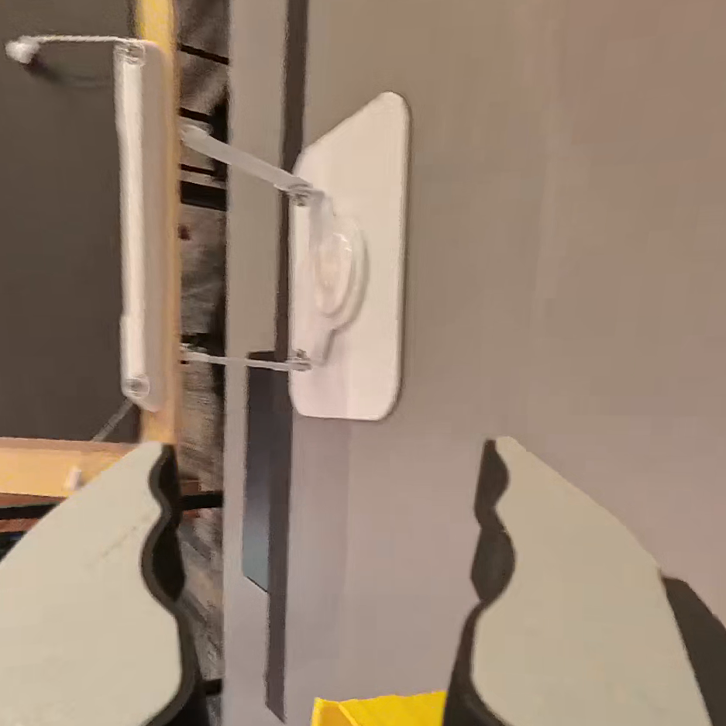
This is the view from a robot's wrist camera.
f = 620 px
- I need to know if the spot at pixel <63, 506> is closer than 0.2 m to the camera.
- Yes.
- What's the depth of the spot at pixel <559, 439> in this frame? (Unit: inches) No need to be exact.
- 13 in.
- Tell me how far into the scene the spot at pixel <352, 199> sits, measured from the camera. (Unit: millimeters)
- 520 mm.
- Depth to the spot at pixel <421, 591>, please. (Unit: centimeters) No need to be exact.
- 42 cm.
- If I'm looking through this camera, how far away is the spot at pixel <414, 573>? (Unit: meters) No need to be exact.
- 0.43 m.
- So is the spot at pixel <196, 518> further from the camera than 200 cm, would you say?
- Yes.
